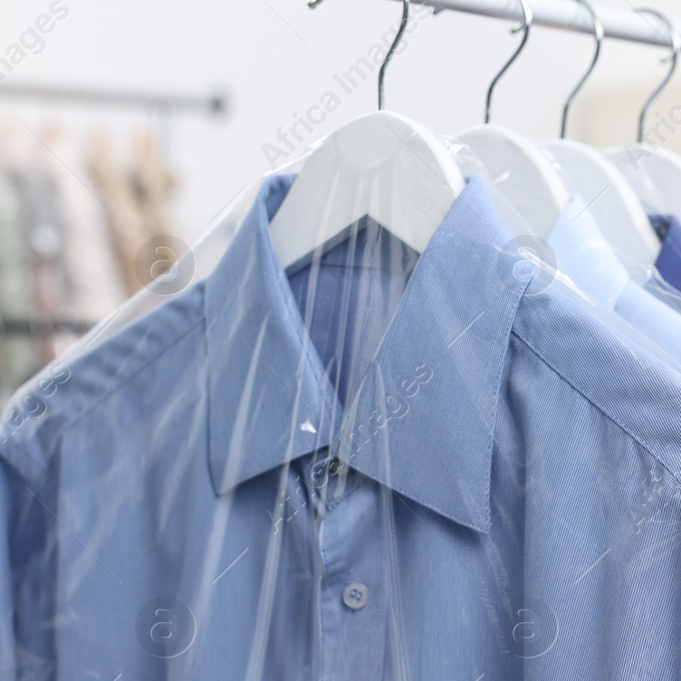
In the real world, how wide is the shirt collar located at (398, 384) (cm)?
17.2

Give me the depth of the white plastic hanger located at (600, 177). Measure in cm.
97.2

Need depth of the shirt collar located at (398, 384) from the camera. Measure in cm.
85.7

